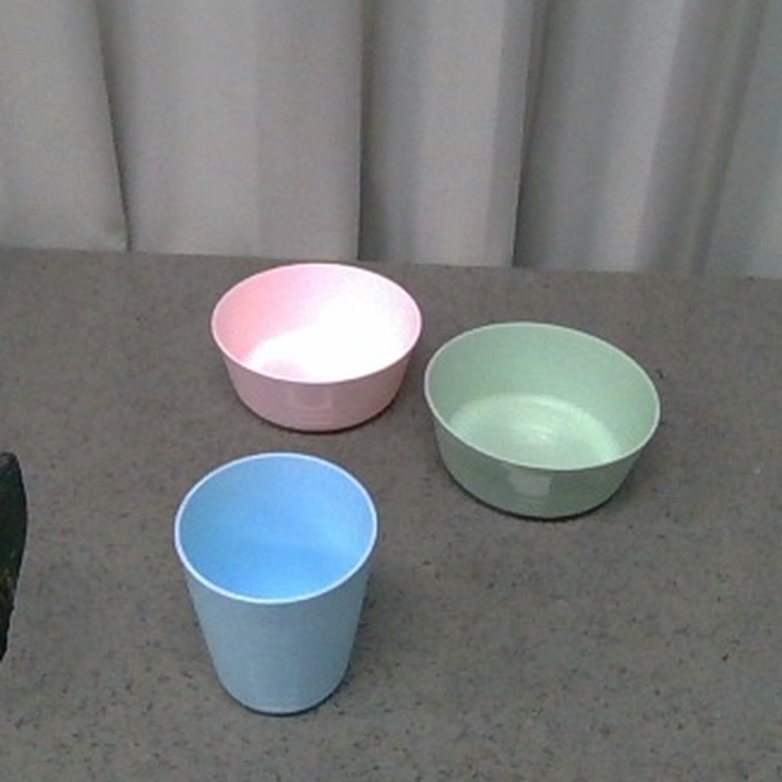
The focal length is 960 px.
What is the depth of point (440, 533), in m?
0.471
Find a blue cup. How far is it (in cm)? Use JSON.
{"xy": [279, 528], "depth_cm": 41.4}
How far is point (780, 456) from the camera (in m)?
0.518
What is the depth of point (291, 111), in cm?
63.9
